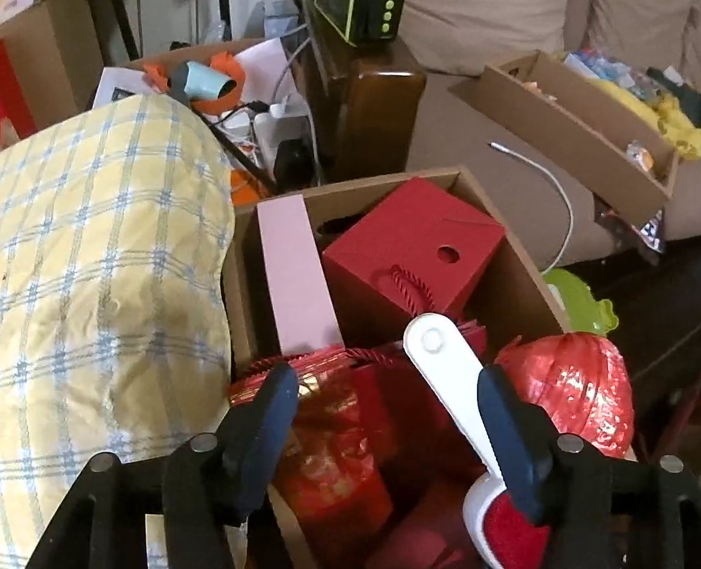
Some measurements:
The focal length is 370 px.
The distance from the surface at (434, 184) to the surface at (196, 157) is 22 cm.
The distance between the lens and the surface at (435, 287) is 26 cm.
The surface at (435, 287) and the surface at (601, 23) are 105 cm apart.
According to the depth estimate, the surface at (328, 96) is 35 cm from the camera.
